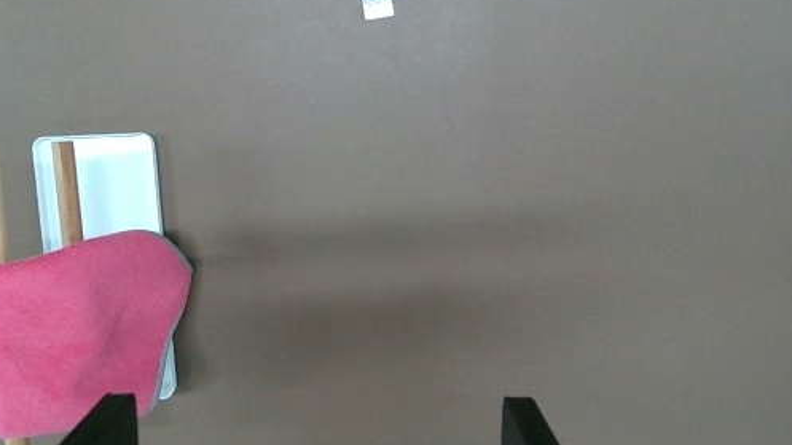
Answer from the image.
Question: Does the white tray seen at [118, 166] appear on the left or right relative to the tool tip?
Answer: For the white tray seen at [118, 166], it's left.

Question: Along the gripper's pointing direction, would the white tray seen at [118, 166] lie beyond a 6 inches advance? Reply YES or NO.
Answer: YES.

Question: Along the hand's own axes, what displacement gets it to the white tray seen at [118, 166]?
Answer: Move the gripper 7.9 inches left, 1.4 inches up and 14.7 inches forward.

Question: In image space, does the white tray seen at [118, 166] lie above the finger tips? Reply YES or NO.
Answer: YES.

